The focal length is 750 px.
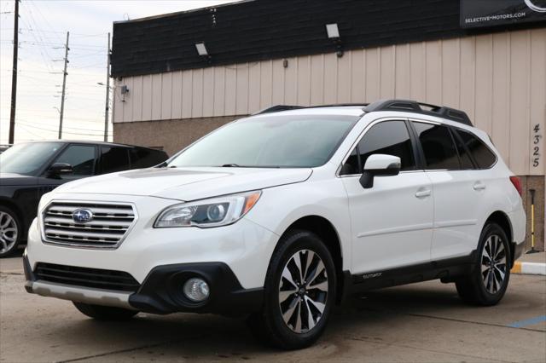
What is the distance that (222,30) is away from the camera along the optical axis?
730 inches

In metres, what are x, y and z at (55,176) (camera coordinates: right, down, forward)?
(-3.22, -0.07, 11.16)

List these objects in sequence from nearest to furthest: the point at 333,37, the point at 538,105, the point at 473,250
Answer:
the point at 473,250 → the point at 538,105 → the point at 333,37

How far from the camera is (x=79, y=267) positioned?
4883 mm

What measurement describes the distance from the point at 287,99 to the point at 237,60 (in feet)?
6.07

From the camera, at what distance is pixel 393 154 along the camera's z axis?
20.4ft

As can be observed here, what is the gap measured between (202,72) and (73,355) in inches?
580

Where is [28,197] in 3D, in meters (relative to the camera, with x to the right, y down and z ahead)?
(-3.57, 0.23, 10.98)

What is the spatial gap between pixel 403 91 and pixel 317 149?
32.9ft

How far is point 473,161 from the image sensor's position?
7.27m

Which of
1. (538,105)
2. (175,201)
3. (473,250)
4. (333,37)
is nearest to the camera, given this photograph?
(175,201)

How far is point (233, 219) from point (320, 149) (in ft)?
4.19

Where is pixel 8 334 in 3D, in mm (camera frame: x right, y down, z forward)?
(-1951, 1132, 5562)

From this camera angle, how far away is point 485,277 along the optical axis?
23.3 feet

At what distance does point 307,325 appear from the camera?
16.8 ft

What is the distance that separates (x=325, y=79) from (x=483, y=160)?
942cm

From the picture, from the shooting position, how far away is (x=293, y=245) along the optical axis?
5.00m

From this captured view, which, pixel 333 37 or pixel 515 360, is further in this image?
pixel 333 37

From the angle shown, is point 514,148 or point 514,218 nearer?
point 514,218

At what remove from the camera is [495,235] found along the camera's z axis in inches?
285

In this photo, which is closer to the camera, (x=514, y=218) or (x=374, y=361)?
(x=374, y=361)

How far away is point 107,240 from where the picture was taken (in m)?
4.75

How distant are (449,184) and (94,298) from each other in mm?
3347
